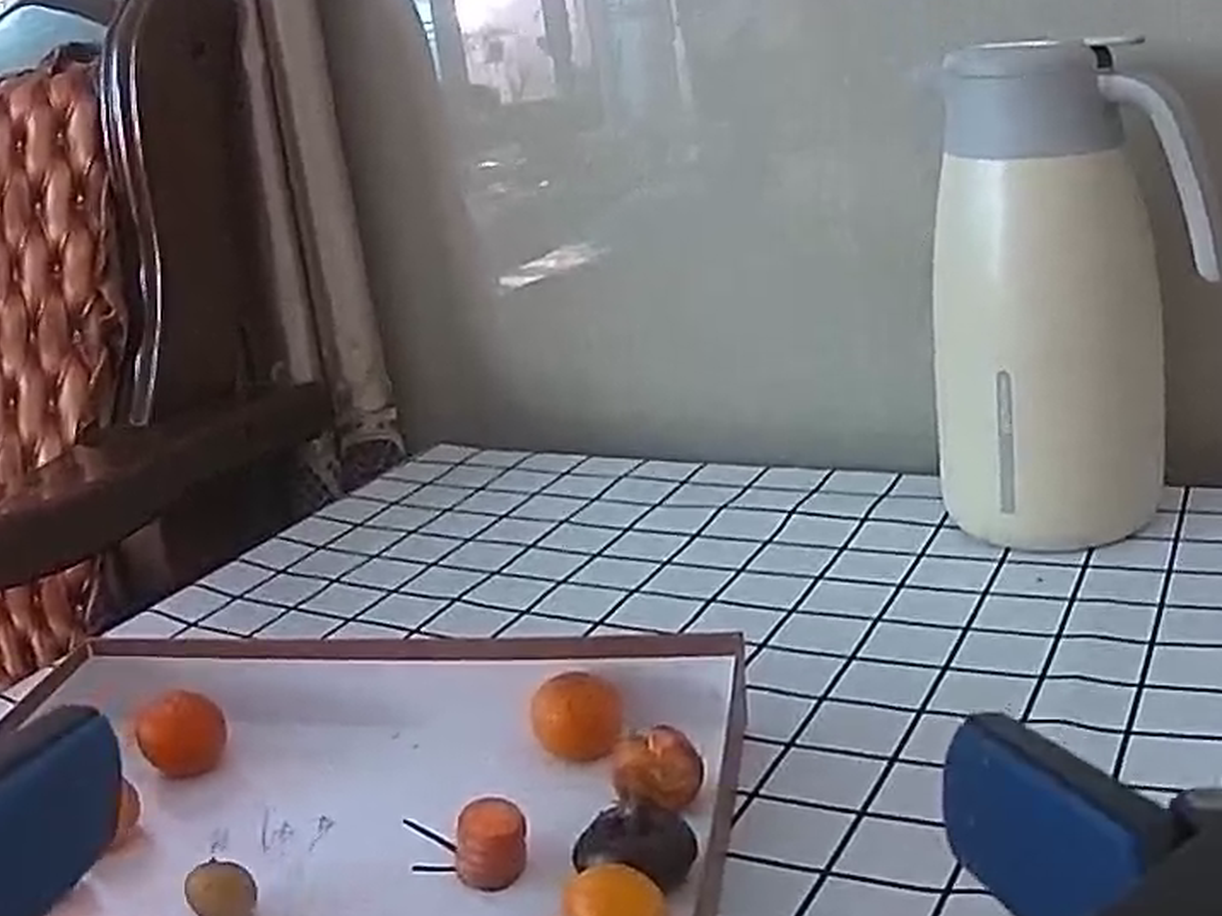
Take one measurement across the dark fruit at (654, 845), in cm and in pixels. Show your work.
Actual span: about 4.2 cm
Edges: (587, 827), (696, 857)
Span in pixels = sqrt((696 - 587)^2 + (857 - 827)^2) = 113 px
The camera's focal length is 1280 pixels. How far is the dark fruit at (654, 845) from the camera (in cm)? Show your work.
Depth = focal length * actual span / span in pixels = 1280 * 4.2 / 113 = 47.6 cm
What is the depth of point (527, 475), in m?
0.926
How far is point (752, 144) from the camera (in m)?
0.849
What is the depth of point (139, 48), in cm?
90.4
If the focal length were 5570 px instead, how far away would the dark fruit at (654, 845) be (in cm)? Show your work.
Depth = focal length * actual span / span in pixels = 5570 * 4.2 / 113 = 207.0 cm
